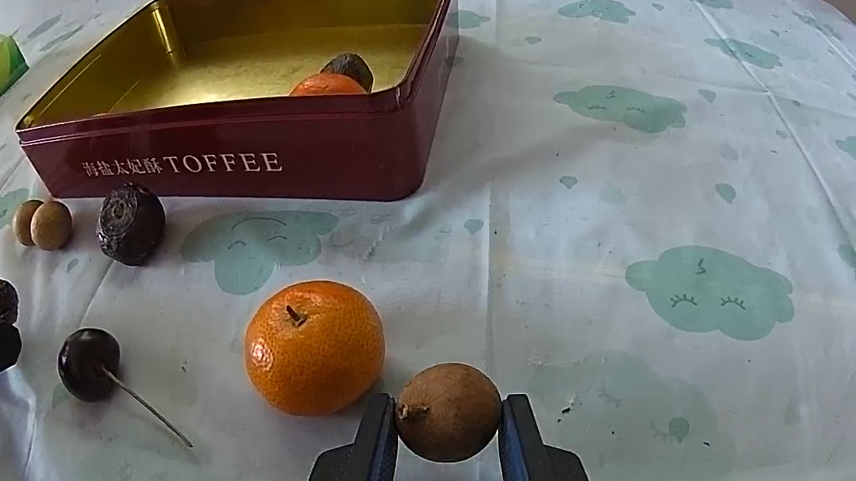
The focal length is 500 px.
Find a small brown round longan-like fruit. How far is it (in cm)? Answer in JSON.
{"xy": [52, 221], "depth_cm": 18.8}
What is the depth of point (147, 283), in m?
0.183
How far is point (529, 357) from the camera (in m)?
0.158
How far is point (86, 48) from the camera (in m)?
0.381
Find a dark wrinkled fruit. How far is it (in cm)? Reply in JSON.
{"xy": [133, 217], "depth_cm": 18.0}
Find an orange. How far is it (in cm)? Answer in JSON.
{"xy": [312, 345], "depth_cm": 12.9}
